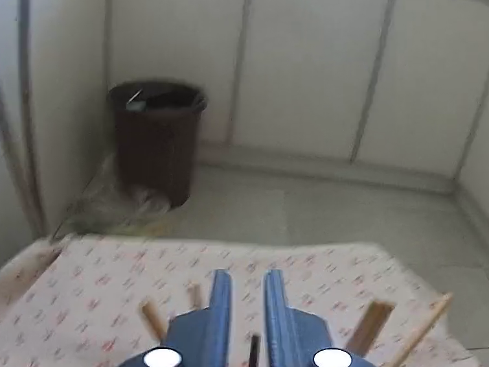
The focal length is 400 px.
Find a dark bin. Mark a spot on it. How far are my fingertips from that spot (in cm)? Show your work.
Where the fingertips would meet: at (249, 289), depth ≈ 13.1 cm
Dark bin: at (154, 113), depth ≈ 89.7 cm
Forward = object depth − fingertip depth = 89.7 − 13.1 = 76.6 cm
Right of the fingertips ≈ -22.2 cm
Down from the fingertips ≈ -19.9 cm
Total distance = √(forward² + right² + down²) = √(76.6² + (-22.2)² + (-19.9)²) = 82.2 cm
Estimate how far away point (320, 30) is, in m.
1.06
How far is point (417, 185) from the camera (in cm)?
132.5
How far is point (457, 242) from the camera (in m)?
1.12
